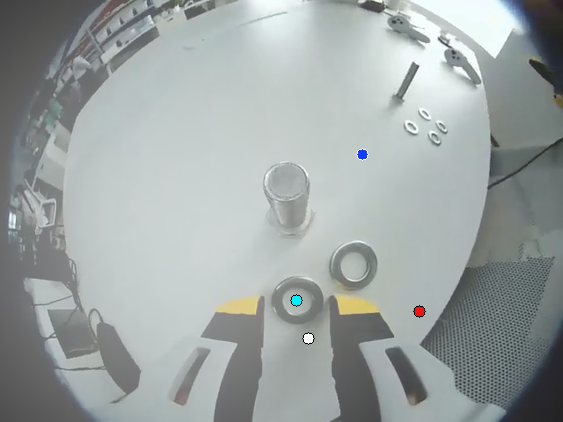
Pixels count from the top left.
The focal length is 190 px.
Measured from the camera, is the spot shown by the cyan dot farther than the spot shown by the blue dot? no
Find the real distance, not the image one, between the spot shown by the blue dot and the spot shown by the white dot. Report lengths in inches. 6.1 in
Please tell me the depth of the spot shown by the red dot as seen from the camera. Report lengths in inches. 4.5 in
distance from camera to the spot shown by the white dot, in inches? 4.5 in
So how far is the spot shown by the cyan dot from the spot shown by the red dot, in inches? 4.1 in
